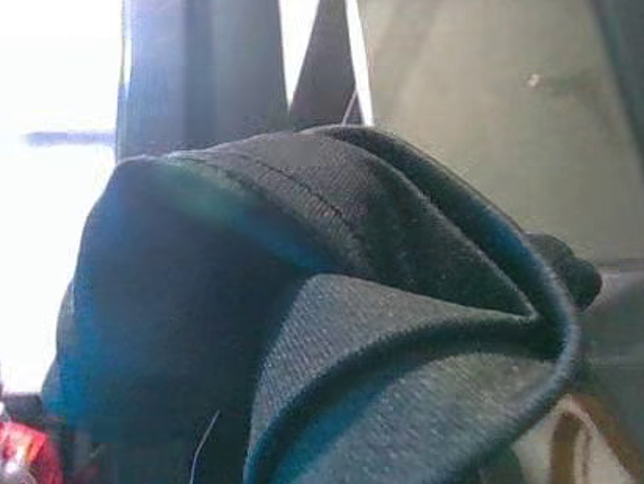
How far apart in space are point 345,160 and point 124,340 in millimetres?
37

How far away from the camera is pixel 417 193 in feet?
0.274

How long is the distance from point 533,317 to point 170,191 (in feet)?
0.144

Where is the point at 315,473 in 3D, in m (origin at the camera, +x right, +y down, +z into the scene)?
(-0.001, 0.022, 0.060)

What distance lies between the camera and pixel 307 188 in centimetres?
7.5

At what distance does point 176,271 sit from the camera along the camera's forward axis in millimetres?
81

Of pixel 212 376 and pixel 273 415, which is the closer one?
pixel 273 415

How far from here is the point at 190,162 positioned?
74mm

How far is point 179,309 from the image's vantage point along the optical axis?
81mm

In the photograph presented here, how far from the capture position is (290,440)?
62 mm

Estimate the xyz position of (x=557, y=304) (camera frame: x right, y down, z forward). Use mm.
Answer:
(25, 7, 71)

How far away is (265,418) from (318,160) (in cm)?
3.4

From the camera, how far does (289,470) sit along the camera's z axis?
6.1 cm

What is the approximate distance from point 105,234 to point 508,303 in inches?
1.94

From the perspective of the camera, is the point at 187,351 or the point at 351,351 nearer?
the point at 351,351

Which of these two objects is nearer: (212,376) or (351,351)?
(351,351)

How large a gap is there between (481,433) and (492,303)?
0.023m

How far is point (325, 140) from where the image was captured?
0.086 m

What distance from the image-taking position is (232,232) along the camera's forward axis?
0.078 m

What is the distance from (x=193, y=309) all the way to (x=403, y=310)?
0.099 feet

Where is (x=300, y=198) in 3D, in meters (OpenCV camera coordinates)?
(-0.003, -0.005, 0.074)
